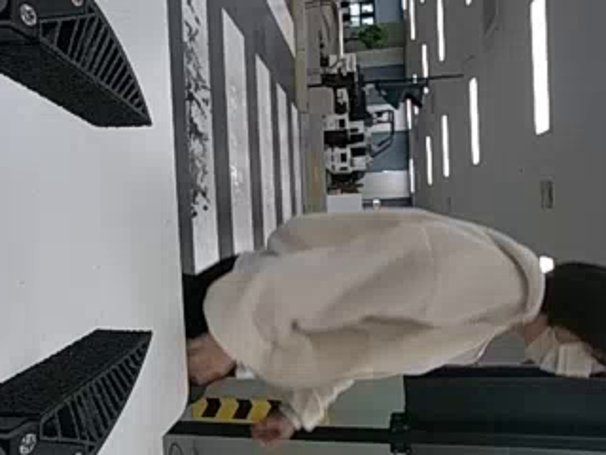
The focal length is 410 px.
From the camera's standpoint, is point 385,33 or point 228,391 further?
point 385,33

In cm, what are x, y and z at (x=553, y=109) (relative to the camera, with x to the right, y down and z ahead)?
(220.7, -104.4, 362.6)

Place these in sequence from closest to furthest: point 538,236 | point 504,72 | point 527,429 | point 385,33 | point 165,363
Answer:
1. point 165,363
2. point 527,429
3. point 538,236
4. point 504,72
5. point 385,33

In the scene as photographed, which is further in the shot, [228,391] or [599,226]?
[599,226]

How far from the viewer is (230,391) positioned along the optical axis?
2.52 m

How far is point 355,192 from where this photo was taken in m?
9.66

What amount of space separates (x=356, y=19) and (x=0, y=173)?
42.055 feet

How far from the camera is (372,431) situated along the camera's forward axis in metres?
1.45

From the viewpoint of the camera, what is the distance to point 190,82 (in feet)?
8.33

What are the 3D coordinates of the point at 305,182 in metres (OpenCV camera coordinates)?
(0.044, -0.743, 6.868)

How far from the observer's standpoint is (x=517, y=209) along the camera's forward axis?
459.6 cm

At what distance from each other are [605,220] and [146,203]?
10.788 feet

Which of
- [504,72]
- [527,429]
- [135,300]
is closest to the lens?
[135,300]

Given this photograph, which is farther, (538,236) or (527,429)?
(538,236)

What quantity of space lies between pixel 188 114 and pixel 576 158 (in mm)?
2968

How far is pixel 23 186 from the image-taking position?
0.39 m

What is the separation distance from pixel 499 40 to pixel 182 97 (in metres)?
4.31

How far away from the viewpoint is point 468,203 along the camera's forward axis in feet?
22.40

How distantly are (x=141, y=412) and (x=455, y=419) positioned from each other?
1.26 metres

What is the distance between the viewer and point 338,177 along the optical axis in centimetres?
997.5

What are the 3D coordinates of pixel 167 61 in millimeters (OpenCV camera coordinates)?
(-229, -280, 687)

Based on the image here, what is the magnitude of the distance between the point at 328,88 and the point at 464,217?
321.9 cm

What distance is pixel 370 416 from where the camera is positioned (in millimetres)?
2237
